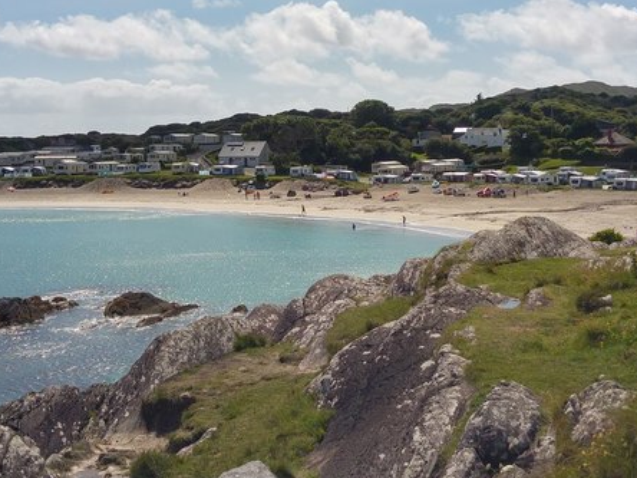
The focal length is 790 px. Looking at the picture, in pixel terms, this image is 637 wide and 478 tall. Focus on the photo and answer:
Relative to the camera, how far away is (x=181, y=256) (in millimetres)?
62396

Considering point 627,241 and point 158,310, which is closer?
point 627,241

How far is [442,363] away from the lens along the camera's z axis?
14721 millimetres

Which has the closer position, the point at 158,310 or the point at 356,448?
the point at 356,448

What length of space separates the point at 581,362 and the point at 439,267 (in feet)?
34.7

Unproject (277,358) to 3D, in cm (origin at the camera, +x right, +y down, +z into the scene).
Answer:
(-114, 336, 2246)

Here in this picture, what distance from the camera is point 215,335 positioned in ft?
79.3

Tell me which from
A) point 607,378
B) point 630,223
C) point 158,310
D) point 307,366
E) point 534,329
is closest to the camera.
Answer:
point 607,378

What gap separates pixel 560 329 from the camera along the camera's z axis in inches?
631

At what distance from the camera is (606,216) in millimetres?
67778

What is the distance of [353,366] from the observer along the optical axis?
16952 mm

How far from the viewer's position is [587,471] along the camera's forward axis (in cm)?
870

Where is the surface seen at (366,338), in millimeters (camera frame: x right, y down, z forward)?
(1072, 2193, 17578)

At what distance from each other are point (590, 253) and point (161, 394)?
49.0 ft

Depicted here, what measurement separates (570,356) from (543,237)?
41.7 feet

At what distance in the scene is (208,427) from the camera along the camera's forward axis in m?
17.5

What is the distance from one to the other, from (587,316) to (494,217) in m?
58.3

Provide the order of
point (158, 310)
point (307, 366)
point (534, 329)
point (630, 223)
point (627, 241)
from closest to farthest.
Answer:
1. point (534, 329)
2. point (307, 366)
3. point (627, 241)
4. point (158, 310)
5. point (630, 223)

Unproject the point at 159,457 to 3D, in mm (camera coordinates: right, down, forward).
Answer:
(-3171, 4373, 16056)

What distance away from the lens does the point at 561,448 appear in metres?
10.4

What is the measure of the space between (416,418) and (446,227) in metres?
58.7

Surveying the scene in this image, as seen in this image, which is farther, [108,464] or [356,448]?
[108,464]

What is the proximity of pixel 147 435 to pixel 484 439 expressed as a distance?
407 inches
